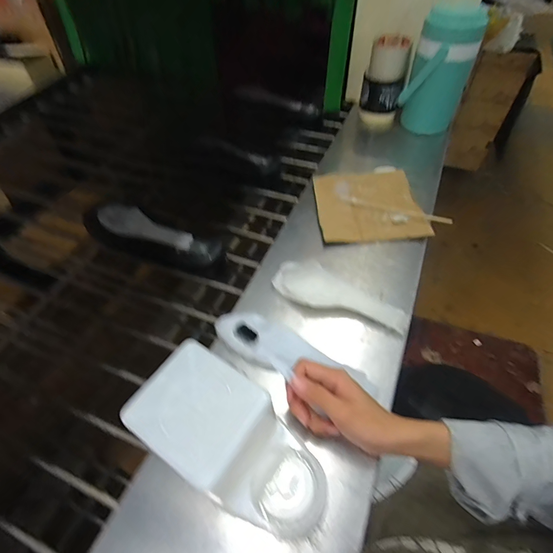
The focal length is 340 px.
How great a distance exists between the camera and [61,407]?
2.391 ft

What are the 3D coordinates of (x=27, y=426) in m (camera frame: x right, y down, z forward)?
(-0.507, 0.306, 0.687)

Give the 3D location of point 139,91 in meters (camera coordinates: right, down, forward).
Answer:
(-0.428, -0.581, 1.056)

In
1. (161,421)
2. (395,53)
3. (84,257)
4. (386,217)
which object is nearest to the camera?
(161,421)

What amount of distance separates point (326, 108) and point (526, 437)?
860 millimetres

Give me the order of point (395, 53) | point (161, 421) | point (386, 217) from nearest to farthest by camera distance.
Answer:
point (161, 421) < point (386, 217) < point (395, 53)

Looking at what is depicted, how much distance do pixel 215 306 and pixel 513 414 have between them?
25.42 inches

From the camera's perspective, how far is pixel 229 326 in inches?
17.37

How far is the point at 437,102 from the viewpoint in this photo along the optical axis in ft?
2.395

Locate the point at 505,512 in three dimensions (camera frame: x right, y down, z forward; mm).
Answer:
(219, 226, 322)

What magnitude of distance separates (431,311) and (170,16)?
1.396 metres

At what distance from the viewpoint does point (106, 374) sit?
0.783m

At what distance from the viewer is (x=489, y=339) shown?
693 millimetres

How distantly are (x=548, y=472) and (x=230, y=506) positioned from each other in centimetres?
29.3

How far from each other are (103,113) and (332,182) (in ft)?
2.745

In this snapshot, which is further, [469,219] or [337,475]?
[469,219]

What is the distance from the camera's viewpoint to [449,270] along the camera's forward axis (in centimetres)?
153.6

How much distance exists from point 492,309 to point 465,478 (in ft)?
4.338

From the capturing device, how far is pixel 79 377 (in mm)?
778

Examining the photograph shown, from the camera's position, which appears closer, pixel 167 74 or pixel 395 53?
pixel 395 53

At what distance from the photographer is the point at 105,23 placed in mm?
984

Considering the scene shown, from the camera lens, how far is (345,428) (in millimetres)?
330

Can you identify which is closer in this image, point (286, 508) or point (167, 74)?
point (286, 508)
